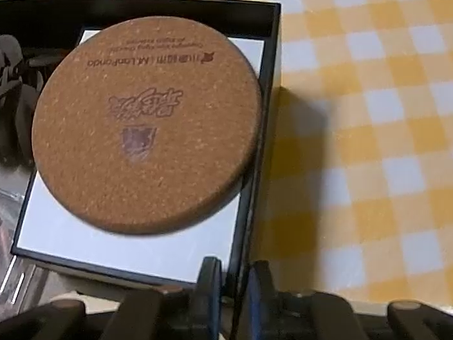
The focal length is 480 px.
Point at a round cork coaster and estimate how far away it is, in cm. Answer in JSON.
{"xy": [147, 119], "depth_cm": 18.6}
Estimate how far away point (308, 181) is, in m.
0.231
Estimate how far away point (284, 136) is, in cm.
24.1
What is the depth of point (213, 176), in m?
0.176
